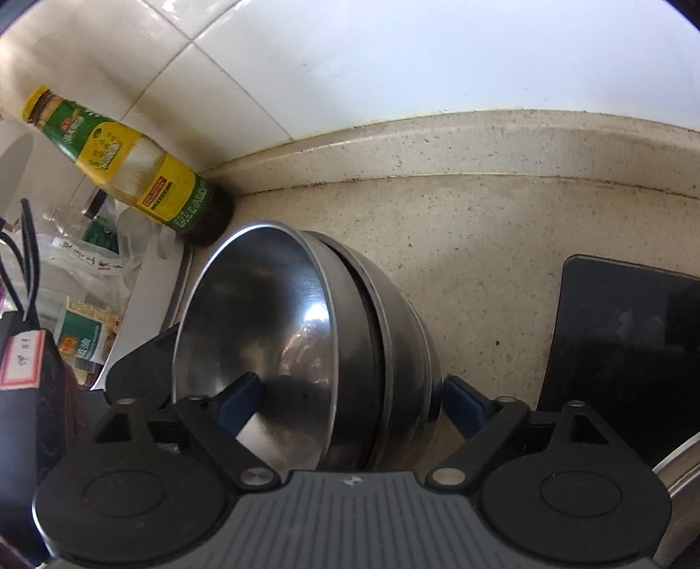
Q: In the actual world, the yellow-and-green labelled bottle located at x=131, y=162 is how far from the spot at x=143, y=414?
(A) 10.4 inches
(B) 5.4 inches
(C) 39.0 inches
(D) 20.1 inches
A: A
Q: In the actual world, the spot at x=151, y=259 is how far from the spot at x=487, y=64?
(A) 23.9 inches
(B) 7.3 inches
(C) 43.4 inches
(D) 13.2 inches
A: D
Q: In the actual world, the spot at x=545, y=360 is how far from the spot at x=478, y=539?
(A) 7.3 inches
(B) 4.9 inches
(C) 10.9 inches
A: B
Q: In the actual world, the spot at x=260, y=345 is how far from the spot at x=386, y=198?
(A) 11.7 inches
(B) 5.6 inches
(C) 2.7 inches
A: B
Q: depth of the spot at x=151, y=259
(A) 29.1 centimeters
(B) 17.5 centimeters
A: A
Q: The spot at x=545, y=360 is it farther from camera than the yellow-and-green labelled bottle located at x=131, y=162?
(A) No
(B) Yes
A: A
